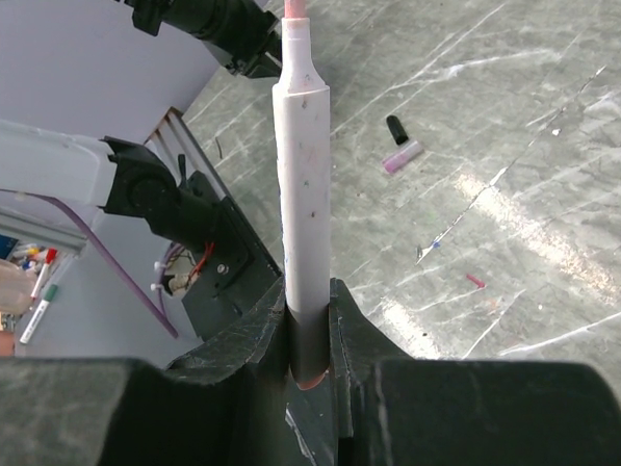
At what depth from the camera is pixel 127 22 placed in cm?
60.5

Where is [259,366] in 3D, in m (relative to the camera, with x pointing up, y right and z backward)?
(-0.024, -0.009, -0.073)

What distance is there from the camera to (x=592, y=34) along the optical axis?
314mm

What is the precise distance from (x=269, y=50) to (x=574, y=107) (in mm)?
315

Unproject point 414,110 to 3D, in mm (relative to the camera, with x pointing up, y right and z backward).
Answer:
(120, 102, -397)

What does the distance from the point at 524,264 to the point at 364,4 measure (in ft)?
1.24

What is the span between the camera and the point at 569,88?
310 millimetres

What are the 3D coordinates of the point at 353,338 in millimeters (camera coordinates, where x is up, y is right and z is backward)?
(-23, 9, -89)

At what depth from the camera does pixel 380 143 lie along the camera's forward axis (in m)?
0.41

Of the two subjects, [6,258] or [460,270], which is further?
[6,258]

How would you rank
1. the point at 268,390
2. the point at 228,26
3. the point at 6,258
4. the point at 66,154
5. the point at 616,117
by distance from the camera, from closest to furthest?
1. the point at 268,390
2. the point at 616,117
3. the point at 66,154
4. the point at 228,26
5. the point at 6,258

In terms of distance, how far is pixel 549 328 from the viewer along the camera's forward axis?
26.6cm

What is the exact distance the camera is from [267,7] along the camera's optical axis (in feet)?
2.10

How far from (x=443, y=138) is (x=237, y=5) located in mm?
253

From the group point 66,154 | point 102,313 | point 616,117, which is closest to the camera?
point 616,117

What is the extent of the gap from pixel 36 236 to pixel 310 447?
61.1cm

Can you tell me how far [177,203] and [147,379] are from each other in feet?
1.46

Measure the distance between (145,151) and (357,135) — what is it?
9.13 inches

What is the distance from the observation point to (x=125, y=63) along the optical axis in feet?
2.09

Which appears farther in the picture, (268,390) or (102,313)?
(102,313)

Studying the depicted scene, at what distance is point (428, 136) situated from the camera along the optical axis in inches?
14.83

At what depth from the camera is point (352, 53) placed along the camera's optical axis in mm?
482

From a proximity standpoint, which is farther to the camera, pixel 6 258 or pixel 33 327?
pixel 6 258
